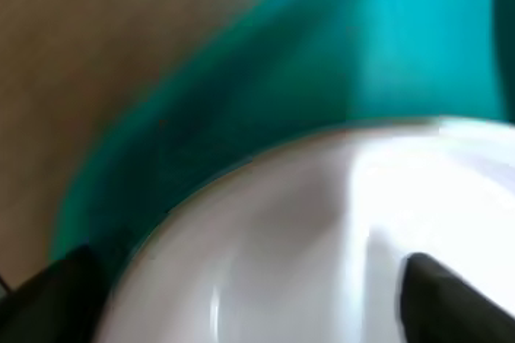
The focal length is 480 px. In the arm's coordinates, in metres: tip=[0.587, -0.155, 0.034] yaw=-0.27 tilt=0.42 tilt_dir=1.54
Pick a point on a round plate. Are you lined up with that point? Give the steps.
Round plate: at (260, 282)
Where the gripper would land: (254, 253)
Offset right in the picture ≈ 0.002 m
Offset up in the picture ≈ -0.006 m
Picture right, in the arm's axes = (cos(yaw), sin(yaw)) = (cos(-0.27), sin(-0.27)) = (0.964, -0.267)
Picture up, in the arm's axes = (-sin(yaw), cos(yaw)) = (0.267, 0.964)
Move = offset right × picture right + offset up × picture up = 0.002 × (0.964, -0.267) + (-0.006) × (0.267, 0.964) = (0.000, -0.006) m
Goal = tip + move = (0.587, -0.155) + (0.000, -0.006) = (0.587, -0.161) m
Length of the move = √(0.000² + (-0.006)²) = 0.006 m
Lined up (within 0.02 m)? 0.006 < 0.02, so yes
